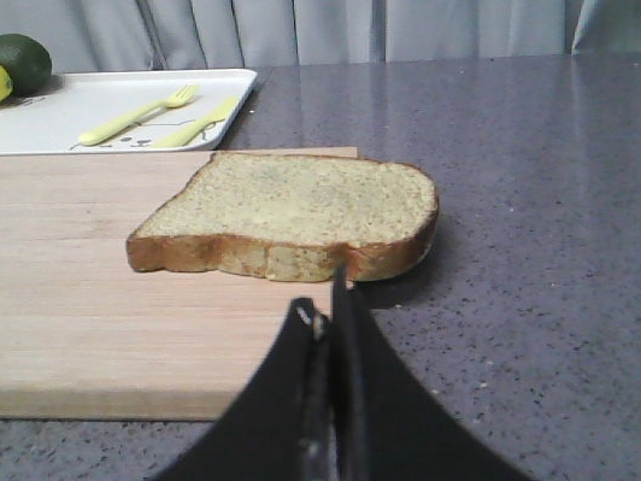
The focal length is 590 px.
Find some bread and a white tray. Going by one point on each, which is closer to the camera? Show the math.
Bread: pixel (298, 211), depth ≈ 29.9 cm
White tray: pixel (45, 113), depth ≈ 60.1 cm
Comparison: 29.9 < 60.1
Answer: bread
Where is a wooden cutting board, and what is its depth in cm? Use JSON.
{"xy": [45, 265], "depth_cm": 29.8}
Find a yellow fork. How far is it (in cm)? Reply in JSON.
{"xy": [134, 118], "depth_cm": 54.1}
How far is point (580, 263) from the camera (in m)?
0.303
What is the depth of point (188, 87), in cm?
62.4
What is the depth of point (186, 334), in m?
0.241
